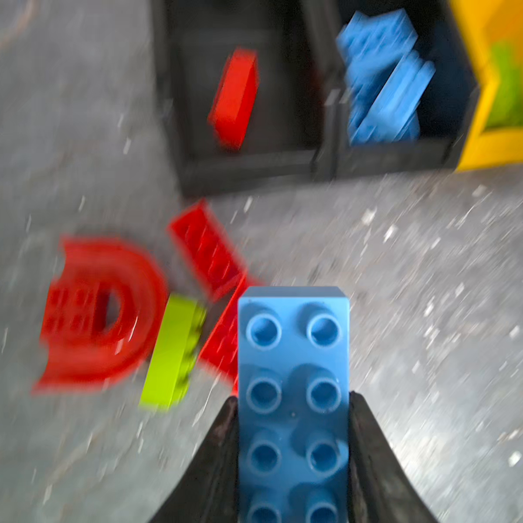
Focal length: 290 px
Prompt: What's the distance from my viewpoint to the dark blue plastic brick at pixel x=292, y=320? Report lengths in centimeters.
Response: About 8.1 cm

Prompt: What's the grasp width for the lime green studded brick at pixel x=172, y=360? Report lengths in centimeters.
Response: About 2.8 cm

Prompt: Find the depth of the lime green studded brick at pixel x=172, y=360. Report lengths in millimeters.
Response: About 193 mm

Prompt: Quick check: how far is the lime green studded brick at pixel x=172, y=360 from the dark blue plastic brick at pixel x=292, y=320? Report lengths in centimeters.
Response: About 14.7 cm

